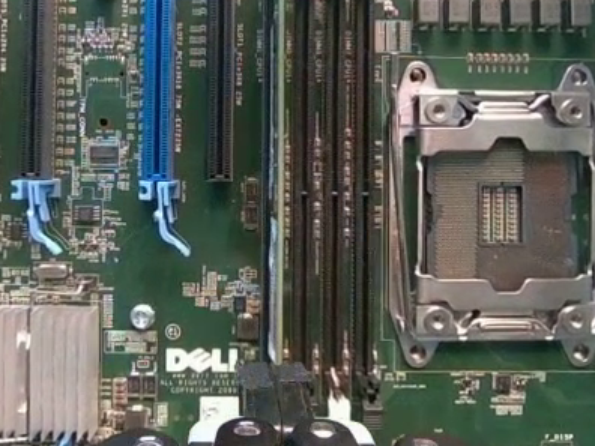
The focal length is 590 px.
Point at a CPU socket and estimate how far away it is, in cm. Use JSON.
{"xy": [498, 174], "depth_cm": 20.0}
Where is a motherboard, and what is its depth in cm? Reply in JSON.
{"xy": [208, 92], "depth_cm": 20.0}
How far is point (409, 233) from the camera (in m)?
0.200
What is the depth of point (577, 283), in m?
0.197
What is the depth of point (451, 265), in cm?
19.9
